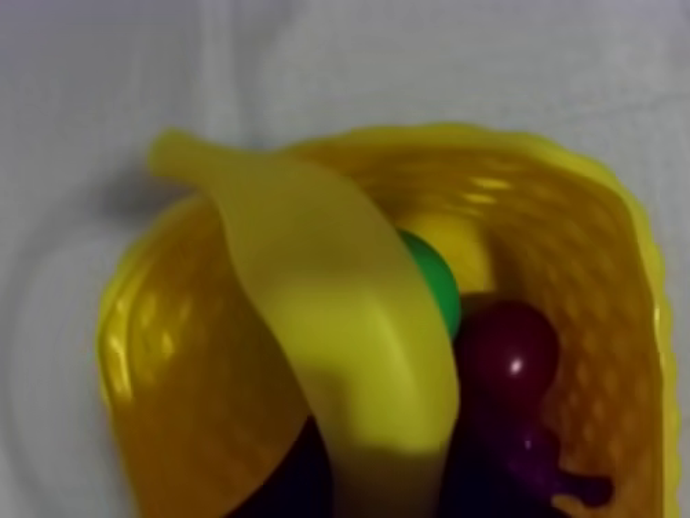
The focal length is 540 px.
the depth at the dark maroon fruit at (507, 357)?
21.3 centimetres.
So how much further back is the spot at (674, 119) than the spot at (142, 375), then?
5.2 centimetres.
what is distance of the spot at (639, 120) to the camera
24.1 centimetres.
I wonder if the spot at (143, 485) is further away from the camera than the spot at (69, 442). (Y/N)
N.
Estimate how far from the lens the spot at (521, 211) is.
20.5 centimetres.
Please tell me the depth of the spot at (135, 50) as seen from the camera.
29.6 centimetres.
